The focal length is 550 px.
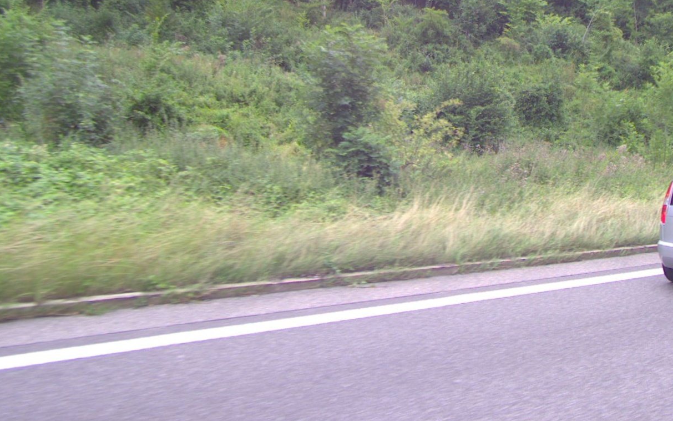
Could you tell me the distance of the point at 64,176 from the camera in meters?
9.00

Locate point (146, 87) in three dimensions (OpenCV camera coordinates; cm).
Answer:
(-706, -446, 2105)

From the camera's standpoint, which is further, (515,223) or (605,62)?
(605,62)

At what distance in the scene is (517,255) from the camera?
8.23m

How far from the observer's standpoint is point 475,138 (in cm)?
2672

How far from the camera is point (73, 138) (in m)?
10.6

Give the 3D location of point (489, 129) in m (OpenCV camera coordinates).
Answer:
(7.78, -3.91, 26.90)

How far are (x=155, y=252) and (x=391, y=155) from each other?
625 centimetres

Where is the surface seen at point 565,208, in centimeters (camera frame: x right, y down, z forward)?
(451, -3, 1040)

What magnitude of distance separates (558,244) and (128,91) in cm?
1686

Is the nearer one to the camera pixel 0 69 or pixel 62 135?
pixel 62 135

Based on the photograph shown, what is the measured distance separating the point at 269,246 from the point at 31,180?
440cm

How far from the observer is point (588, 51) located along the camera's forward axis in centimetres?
4368

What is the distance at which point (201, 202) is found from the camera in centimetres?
856

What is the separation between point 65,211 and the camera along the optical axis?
7.23m

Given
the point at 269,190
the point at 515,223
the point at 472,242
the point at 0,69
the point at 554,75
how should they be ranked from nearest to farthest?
1. the point at 472,242
2. the point at 515,223
3. the point at 269,190
4. the point at 0,69
5. the point at 554,75

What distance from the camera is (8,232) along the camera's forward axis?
6.39 metres

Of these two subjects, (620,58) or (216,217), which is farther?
(620,58)

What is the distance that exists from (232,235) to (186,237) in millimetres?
595

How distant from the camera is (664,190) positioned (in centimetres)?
530

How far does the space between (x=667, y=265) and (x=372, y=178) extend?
256 inches

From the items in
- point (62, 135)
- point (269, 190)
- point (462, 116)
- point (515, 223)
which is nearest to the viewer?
point (515, 223)

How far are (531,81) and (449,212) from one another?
32570 mm
